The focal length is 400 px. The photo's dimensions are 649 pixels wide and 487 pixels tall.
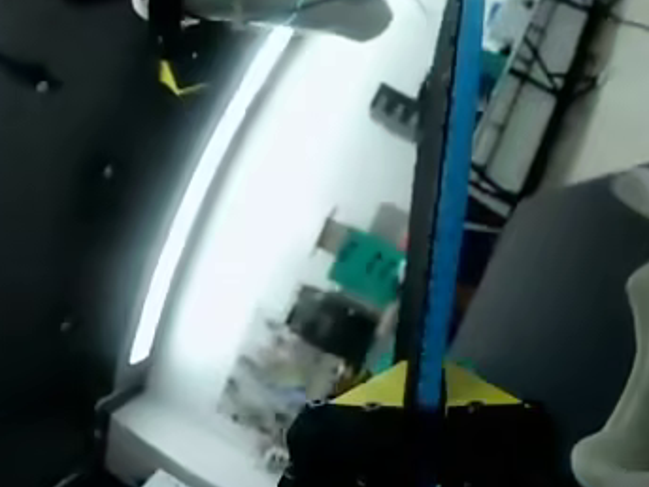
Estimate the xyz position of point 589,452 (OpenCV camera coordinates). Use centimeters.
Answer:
(12.6, 11.2, 15.0)

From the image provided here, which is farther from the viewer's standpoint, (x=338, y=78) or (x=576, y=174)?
(x=338, y=78)

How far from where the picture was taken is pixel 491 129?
2987 mm

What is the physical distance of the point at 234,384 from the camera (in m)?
3.50

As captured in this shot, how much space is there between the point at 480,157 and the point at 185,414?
12.094 feet

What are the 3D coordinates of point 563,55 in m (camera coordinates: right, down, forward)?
(2.098, -1.728, 2.856)

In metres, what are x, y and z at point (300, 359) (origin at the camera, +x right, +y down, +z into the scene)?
(-0.235, 0.997, 3.368)

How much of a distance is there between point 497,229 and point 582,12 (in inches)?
99.01

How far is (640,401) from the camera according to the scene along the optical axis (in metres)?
0.16

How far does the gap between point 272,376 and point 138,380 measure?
146.1cm

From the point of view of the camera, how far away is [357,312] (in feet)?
9.24

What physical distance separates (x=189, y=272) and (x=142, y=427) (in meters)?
1.54

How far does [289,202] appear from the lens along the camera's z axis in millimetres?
3282

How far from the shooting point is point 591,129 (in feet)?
7.30

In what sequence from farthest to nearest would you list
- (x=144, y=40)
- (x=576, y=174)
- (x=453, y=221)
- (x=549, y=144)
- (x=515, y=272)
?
1. (x=549, y=144)
2. (x=144, y=40)
3. (x=576, y=174)
4. (x=515, y=272)
5. (x=453, y=221)

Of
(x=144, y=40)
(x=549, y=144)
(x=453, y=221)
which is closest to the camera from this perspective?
(x=453, y=221)

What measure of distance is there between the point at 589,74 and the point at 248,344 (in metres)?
3.79

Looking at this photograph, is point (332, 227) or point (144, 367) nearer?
point (332, 227)

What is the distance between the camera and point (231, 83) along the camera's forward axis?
3156 mm

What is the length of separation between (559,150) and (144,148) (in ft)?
11.39

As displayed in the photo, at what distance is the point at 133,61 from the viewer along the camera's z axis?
2.51 metres

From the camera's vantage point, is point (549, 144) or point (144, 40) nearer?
point (144, 40)

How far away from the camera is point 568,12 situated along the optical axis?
2.82 meters
